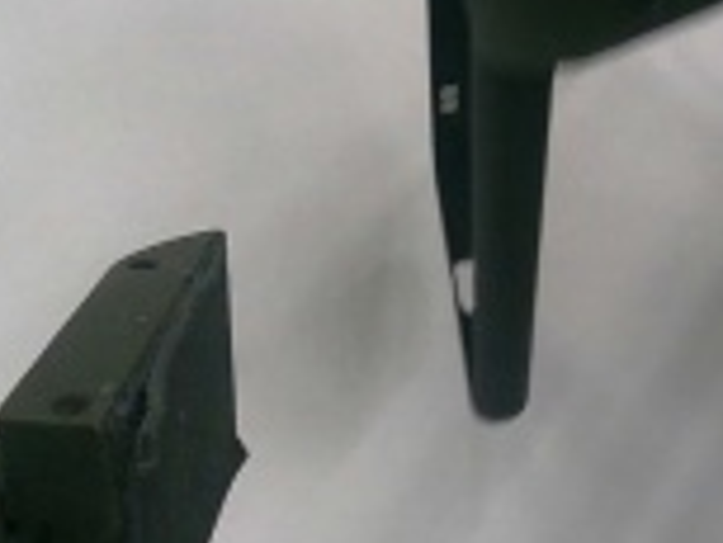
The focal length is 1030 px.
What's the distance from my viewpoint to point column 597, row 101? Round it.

I'd estimate 12 in.

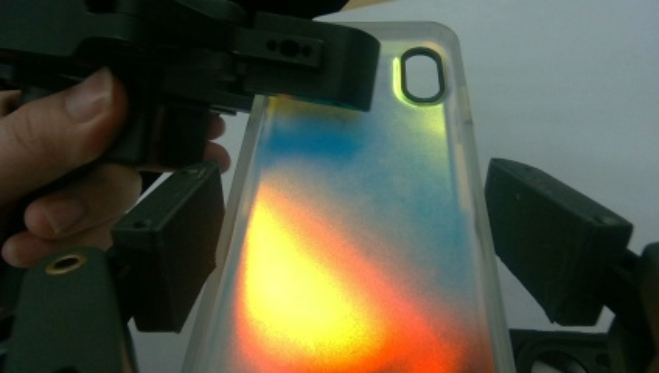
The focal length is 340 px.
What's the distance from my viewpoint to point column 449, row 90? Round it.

I'd estimate 4 in.

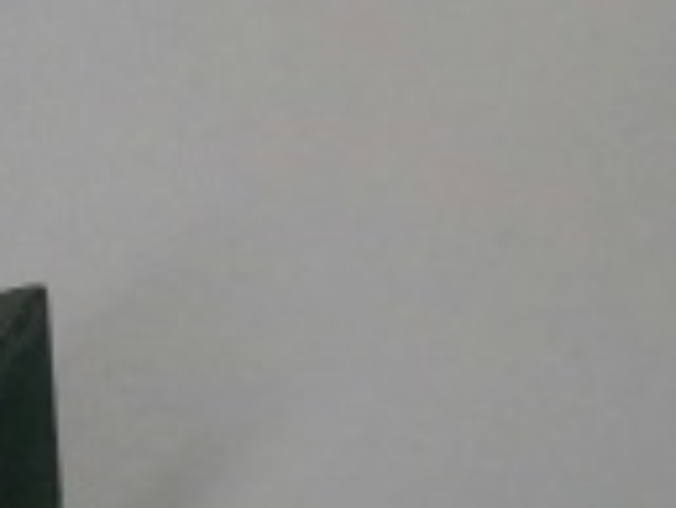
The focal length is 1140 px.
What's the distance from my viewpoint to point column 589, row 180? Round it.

I'd estimate 9 in.

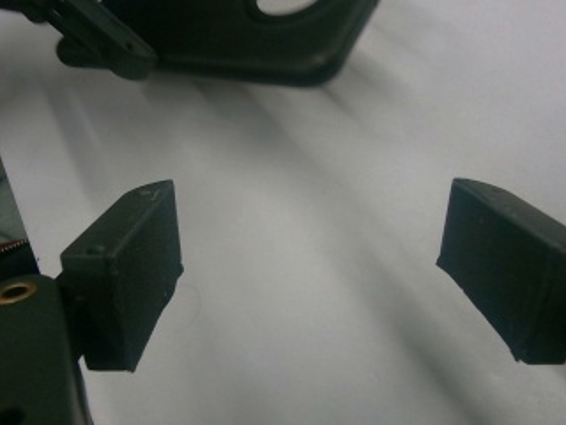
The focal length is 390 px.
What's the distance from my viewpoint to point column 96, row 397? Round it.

I'd estimate 6 in.

